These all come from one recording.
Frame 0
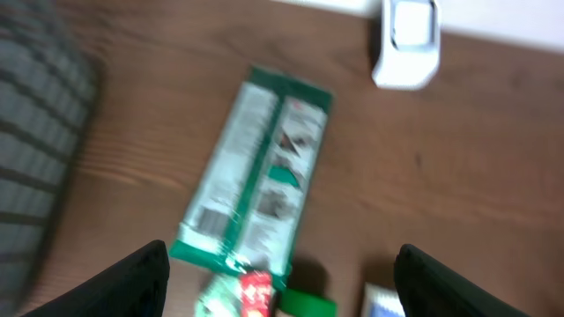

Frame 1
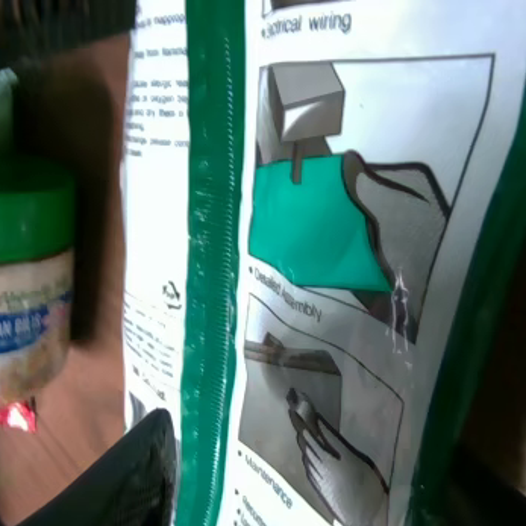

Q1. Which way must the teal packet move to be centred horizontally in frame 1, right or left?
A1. Left

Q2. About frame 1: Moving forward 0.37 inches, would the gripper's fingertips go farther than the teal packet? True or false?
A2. False

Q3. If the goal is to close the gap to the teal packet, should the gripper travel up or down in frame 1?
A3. Up

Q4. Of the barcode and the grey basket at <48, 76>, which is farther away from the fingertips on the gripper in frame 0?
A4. The grey basket

